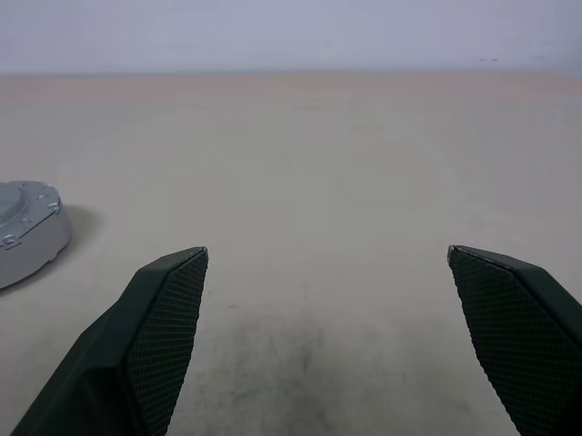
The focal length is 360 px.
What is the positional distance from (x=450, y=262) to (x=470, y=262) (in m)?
0.011

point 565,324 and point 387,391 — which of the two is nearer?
point 565,324

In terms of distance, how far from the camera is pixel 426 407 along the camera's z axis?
13.6 centimetres

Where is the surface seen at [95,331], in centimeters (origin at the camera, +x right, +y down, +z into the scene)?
(-3.4, 2.0, 6.4)

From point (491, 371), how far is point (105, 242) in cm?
21.0

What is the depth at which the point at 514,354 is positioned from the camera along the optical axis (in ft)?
0.244

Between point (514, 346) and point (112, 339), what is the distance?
7.9cm

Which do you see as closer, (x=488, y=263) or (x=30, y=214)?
(x=488, y=263)

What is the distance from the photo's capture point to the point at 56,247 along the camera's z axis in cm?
20.2

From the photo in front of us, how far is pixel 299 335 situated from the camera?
0.166 metres

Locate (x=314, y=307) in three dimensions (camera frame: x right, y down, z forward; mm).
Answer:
(13, 44, 177)

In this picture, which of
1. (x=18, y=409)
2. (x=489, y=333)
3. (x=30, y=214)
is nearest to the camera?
(x=489, y=333)

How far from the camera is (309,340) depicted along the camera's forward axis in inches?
6.47

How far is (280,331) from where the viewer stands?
0.550 feet

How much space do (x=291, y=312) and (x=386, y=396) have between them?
56mm

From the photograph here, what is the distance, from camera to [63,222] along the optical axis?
0.207m

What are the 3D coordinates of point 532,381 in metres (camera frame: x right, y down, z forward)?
(0.047, 0.032, 0.069)

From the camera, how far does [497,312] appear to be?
8.0cm

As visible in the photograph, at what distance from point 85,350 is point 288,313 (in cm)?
12.2

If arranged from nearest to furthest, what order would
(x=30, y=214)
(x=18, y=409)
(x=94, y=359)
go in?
(x=94, y=359) < (x=18, y=409) < (x=30, y=214)

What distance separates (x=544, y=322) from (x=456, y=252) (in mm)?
34

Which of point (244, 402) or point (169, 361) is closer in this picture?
point (169, 361)

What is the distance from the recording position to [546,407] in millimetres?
65
